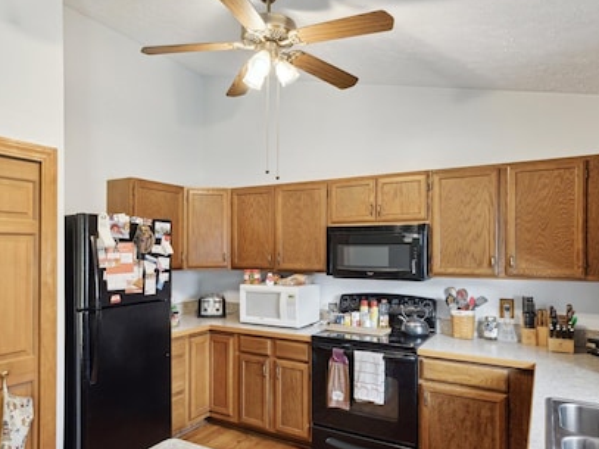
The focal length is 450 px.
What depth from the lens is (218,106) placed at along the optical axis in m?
4.34

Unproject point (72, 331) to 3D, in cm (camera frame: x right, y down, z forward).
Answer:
(-125, 59, 237)

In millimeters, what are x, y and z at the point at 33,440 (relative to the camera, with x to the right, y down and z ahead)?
(-1371, 1114, 2155)

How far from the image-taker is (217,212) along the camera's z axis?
3.88m

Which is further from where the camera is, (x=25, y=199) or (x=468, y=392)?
(x=468, y=392)

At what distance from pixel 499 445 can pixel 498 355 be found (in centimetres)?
51

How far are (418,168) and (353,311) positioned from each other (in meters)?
1.21

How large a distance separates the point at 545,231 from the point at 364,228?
110 cm

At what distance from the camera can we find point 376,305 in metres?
3.48

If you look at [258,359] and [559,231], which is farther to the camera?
[258,359]

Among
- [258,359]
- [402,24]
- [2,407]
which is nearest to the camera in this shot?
[2,407]

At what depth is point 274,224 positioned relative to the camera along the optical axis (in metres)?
3.73

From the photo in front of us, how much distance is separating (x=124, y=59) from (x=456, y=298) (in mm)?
3068

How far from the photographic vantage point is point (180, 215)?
146 inches

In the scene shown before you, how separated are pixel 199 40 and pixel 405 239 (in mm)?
2019

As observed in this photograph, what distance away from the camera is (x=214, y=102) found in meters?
4.36

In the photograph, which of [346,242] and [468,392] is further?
[346,242]

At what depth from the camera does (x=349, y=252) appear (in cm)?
339

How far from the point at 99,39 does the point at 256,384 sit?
2.83 m

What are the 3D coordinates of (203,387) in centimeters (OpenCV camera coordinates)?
(-78, 132, 353)

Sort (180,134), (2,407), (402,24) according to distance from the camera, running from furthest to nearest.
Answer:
(180,134) > (402,24) > (2,407)

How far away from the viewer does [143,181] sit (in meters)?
3.32

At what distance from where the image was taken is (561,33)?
7.19ft
